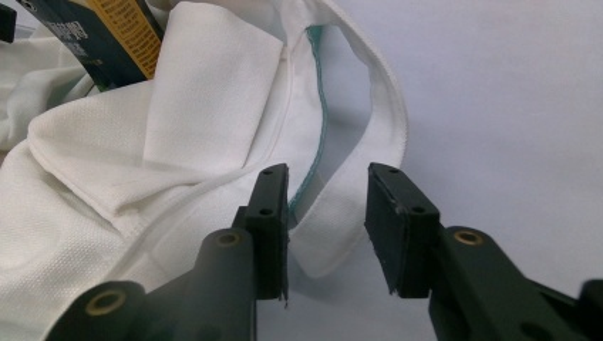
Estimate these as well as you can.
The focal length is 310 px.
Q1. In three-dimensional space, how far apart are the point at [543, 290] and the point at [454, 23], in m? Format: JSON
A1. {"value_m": 0.234}

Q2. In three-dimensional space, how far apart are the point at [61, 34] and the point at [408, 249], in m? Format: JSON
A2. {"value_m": 0.191}

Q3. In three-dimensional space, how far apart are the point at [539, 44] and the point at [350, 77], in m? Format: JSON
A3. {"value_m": 0.132}

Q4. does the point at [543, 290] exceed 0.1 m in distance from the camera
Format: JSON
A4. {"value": false}

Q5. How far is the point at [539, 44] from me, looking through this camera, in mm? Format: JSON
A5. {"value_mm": 213}

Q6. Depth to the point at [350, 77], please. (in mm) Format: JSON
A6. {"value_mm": 223}

